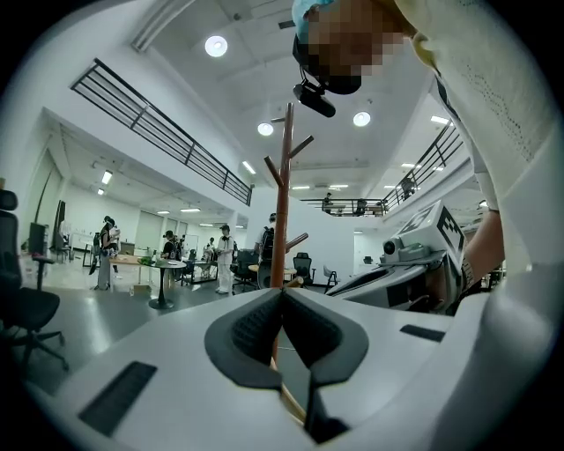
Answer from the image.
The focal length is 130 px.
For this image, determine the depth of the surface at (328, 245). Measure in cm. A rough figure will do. 473 centimetres or so.
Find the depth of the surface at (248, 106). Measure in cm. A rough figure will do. Depth: 402 centimetres.
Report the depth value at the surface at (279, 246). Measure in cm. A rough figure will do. 34 centimetres from the camera.
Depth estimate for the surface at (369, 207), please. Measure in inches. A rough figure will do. Looks like 257 inches.
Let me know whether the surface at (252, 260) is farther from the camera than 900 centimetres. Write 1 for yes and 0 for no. 0
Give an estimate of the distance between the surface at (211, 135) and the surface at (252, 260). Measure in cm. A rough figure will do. Looks like 495 centimetres.
